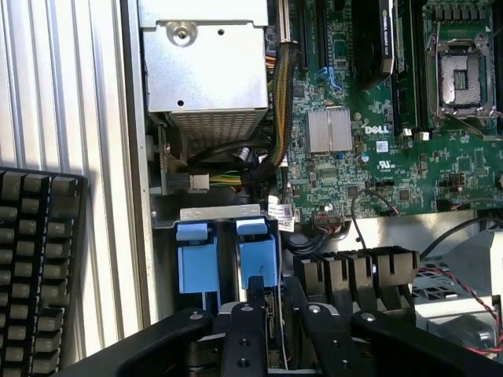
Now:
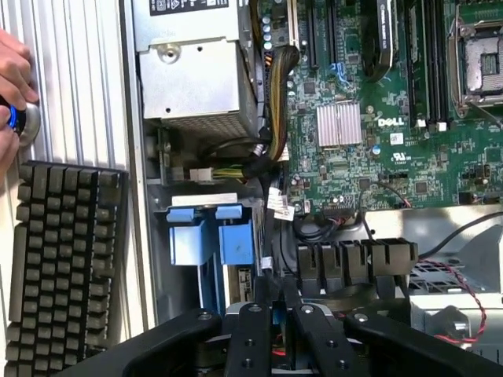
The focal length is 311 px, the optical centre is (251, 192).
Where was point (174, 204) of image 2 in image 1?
[182, 218]
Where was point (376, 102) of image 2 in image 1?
[363, 109]
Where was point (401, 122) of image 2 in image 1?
[386, 131]
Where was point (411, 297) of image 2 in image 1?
[416, 306]
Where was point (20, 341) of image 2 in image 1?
out of view
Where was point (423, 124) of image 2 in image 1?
[409, 133]
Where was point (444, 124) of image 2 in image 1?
[427, 134]
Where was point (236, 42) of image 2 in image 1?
[263, 28]
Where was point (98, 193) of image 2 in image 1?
[49, 204]
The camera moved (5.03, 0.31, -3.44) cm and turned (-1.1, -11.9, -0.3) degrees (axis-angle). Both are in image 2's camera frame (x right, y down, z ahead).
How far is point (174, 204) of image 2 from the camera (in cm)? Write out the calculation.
Same point in image 1: (182, 218)
Lens distortion: small
Without the rotation = (182, 218) rotated by (1.1, 11.9, 0.3) degrees = (248, 211)
Parallax in x = 248 - 174 = 74 px
Pixels from centre = 248 - 251 = -3 px
Depth = (focal length * move right - pixels from centre * move ahead) / parallax = (311 * 5.03 - (-3) * (-3.44)) / 74 = (1564.33 - 10.32) / 74 = 1554.01 / 74 = 21.0 cm
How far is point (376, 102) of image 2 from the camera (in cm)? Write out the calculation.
Same point in image 1: (363, 109)
Lens distortion: small
Without the rotation = (363, 109) rotated by (1.1, 11.9, 0.3) degrees = (445, 94)
Parallax in x = 445 - 376 = 69 px
Pixels from centre = 445 - 251 = 194 px
Depth = (focal length * move right - pixels from centre * move ahead) / parallax = (311 * 5.03 - 194 * (-3.44)) / 69 = (1564.33 - (-667.36)) / 69 = 2231.69 / 69 = 32.3 cm
